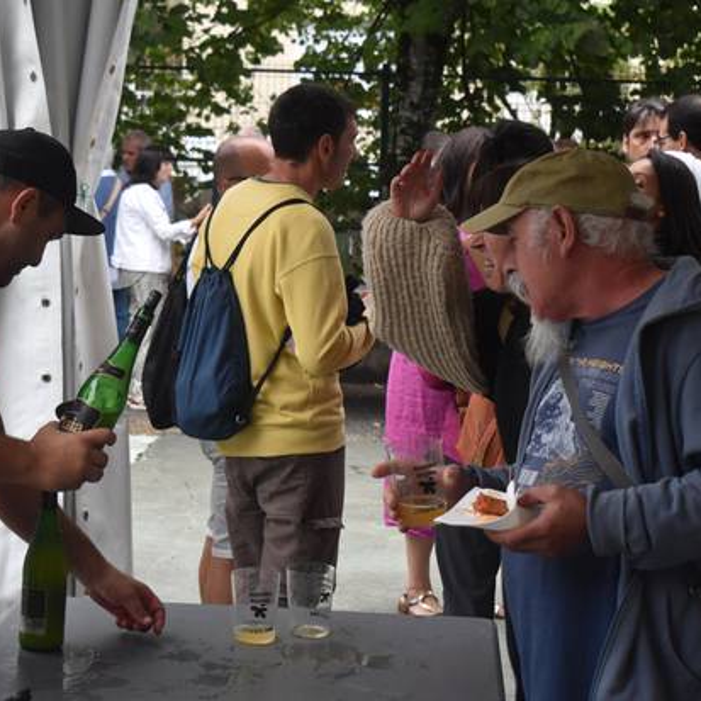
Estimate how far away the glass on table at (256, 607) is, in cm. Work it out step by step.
Opposite edges: (256, 567), (256, 645)
True size ≈ 14.9 cm
Apparent size = 645 - 567 = 78 px
Focal length ≈ 1580 px
Distance = focal length * true size / apparent size = 1580 * 14.9 / 78 = 301.8 cm
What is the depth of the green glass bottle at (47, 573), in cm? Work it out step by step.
Opposite edges: (51, 494), (40, 653)
True size ≈ 29.9 cm
Apparent size = sqrt((51 - 40)^2 + (653 - 494)^2) = 159 px
Distance = focal length * true size / apparent size = 1580 * 29.9 / 159 = 297.1 cm
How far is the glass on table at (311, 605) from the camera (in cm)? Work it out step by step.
Opposite edges: (311, 562), (307, 639)
True size ≈ 14.8 cm
Apparent size = sqrt((311 - 307)^2 + (639 - 562)^2) = 77 px
Distance = focal length * true size / apparent size = 1580 * 14.8 / 77 = 303.7 cm
